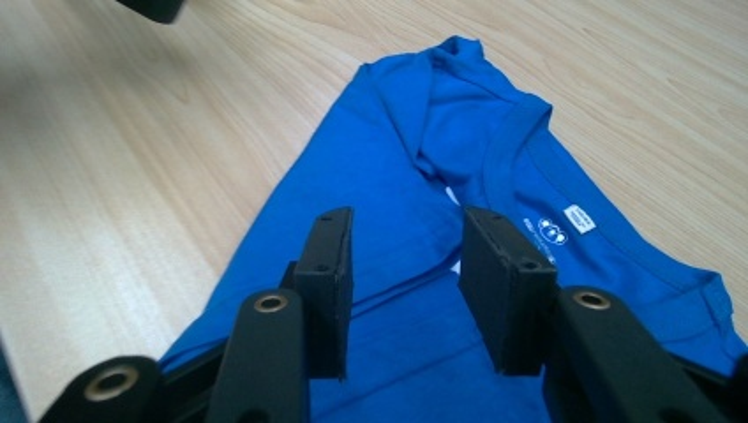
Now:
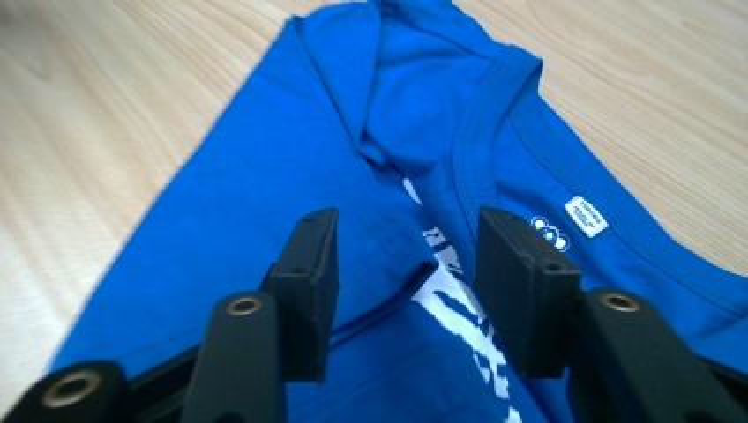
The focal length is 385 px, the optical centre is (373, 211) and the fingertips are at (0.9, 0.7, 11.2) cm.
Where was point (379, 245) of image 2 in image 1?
[430, 230]
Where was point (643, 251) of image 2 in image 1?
[620, 245]
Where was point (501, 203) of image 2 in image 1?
[517, 207]
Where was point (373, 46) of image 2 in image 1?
[425, 89]
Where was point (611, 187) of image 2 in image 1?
[599, 199]
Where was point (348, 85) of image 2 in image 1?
[407, 117]
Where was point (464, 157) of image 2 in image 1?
[491, 173]
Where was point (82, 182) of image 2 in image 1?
[215, 176]
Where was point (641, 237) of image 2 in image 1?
[619, 235]
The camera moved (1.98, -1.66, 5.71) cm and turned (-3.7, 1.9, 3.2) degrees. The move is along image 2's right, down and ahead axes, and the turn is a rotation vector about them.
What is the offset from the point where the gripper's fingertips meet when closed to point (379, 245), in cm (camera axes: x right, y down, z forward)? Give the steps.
In image 1: (430, 230)
Lens distortion: small
Corrected for the turn = (430, 230) rotated by (3.7, -1.9, -3.2) degrees = (417, 202)
Shift in y = 202 − 245 = -43 px
Pixels from centre = 202 − 211 = -9 px
Depth = (focal length × move down − pixels from centre × move ahead) ÷ shift = (385 × (-1.66) − (-9) × 5.71) ÷ (-43) = (-639.1 − (-51.39)) ÷ (-43) = -587.71 ÷ (-43) = 13.7 cm
Right of the camera = (x − centre x) × depth ÷ focal length = (379 − 373) × 13.7 ÷ 385 = 0.2 cm
Down from the camera = (y − centre y) × depth ÷ focal length = (245 − 211) × 13.7 ÷ 385 = 1.2 cm
Offset = (right, down, depth) − fingertips = (0.2, 1.2, 13.7) − (0.9, 0.7, 11.2) = (-0.7, 0.5, 2.5) cm
Between the fingers? no
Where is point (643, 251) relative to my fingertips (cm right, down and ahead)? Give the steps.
In image 1: (620, 245)
Lens distortion: small
Corrected for the turn = (620, 245) rotated by (3.7, -1.9, -3.2) degrees = (603, 206)
Shift in y = 206 − 251 = -45 px
Pixels from centre = 206 − 211 = -5 px
Depth = (focal length × move down − pixels from centre × move ahead) ÷ shift = (385 × (-1.66) − (-5) × 5.71) ÷ (-45) = (-639.1 − (-28.55)) ÷ (-45) = -610.55 ÷ (-45) = 13.6 cm
Right of the camera = (x − centre x) × depth ÷ focal length = (643 − 373) × 13.6 ÷ 385 = 9.5 cm
Down from the camera = (y − centre y) × depth ÷ focal length = (251 − 211) × 13.6 ÷ 385 = 1.4 cm
Offset = (right, down, depth) − fingertips = (9.5, 1.4, 13.6) − (0.9, 0.7, 11.2) = (8.6, 0.7, 2.4) cm
Between the fingers? no
